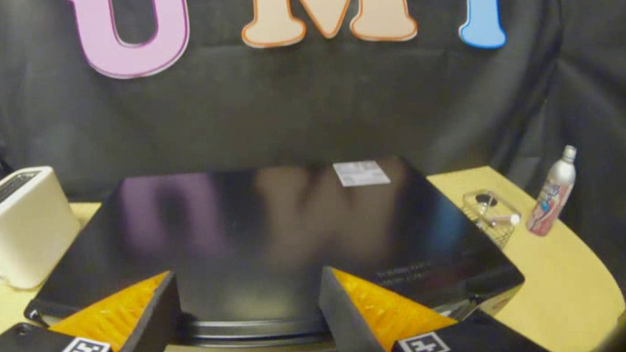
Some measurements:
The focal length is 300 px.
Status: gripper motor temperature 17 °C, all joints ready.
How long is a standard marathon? A standard marathon is about 42.2 kilometers long.
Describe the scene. A large, glossy black appliance sits on a yellow table in front of a dark cloth hung with colorful letters. A white object is on the left, and a wire basket and a pinkish bottle are on the right. Two gripper fingers with orange inner faces reach in from the bottom.
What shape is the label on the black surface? The pale label on top is rectangular.
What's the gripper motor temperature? 17 °C
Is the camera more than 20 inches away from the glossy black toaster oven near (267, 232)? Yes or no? No
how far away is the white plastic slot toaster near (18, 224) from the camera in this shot 10.4 inches
